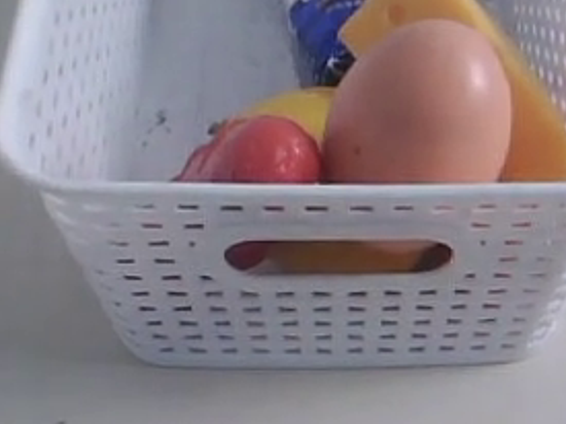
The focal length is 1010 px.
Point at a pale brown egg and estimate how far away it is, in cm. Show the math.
Location: (422, 101)
Edge pixels: (332, 102), (511, 102)
Span in pixels = 511 - 332 = 179 px
Actual span: about 4.1 cm
Depth = focal length * actual span / span in pixels = 1010 * 4.1 / 179 = 23.1 cm
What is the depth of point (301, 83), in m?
0.324
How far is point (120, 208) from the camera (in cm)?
22.0
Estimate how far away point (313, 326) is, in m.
0.270
